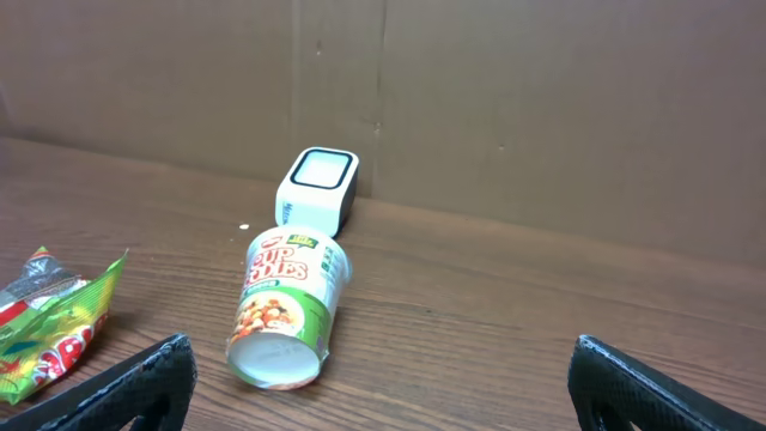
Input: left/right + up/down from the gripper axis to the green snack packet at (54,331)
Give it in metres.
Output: left 0.245 meters, down 0.129 meters
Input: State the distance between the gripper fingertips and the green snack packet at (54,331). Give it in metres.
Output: 0.316 meters
